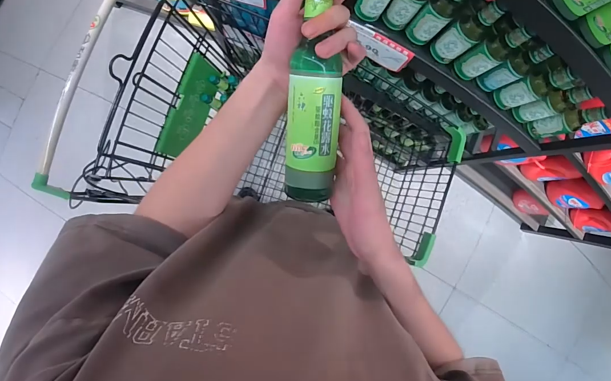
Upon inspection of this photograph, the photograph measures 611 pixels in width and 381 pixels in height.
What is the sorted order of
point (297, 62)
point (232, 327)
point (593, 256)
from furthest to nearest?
point (593, 256) → point (297, 62) → point (232, 327)

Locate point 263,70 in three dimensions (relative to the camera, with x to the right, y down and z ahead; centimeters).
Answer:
(-3.9, -11.9, 33.1)

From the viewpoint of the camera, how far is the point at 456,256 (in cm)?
152.6

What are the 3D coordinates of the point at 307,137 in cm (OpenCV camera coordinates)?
(0.2, -4.8, 31.6)

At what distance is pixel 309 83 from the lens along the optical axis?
0.30 metres

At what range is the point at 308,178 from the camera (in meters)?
0.33

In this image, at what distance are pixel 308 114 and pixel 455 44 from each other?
1.237 feet

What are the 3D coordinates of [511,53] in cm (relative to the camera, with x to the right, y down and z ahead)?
(33.8, -23.2, 47.5)

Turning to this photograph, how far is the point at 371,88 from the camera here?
0.85 meters

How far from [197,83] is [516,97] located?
0.69 m

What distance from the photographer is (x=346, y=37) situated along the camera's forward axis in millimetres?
280

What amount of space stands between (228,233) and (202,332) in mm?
142

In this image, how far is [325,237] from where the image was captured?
408mm

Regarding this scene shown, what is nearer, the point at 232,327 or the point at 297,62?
the point at 232,327

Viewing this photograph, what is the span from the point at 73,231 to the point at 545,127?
76.3 centimetres

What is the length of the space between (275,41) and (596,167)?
86.1 centimetres

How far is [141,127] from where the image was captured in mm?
677

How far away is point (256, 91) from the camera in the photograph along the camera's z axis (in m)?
0.34

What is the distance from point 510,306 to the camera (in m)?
1.52

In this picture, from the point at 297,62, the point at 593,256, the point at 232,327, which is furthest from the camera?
the point at 593,256

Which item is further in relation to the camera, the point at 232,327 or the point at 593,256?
the point at 593,256

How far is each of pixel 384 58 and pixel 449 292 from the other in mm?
1253
